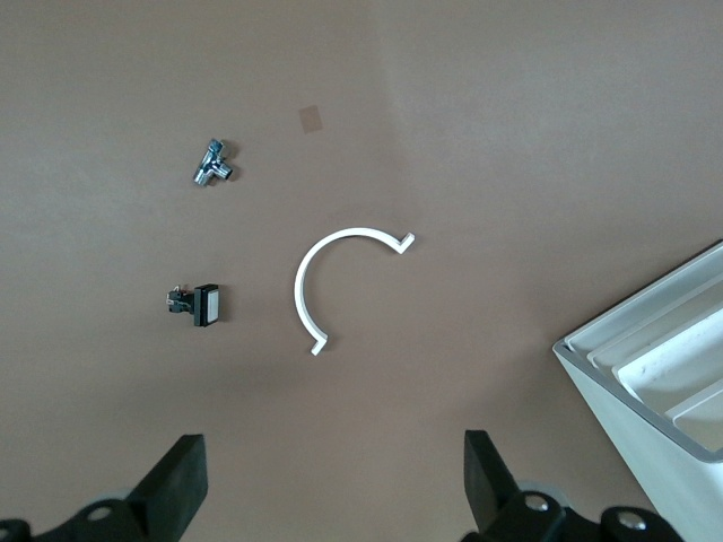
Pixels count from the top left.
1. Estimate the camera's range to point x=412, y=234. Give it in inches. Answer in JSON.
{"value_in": 22.1}
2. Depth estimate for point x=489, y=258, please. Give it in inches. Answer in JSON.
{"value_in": 22.3}
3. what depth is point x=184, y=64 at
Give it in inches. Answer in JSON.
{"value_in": 20.9}
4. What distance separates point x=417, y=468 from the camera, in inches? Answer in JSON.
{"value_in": 24.1}
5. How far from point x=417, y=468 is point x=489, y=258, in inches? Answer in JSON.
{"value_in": 12.2}
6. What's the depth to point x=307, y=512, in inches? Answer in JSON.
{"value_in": 24.5}
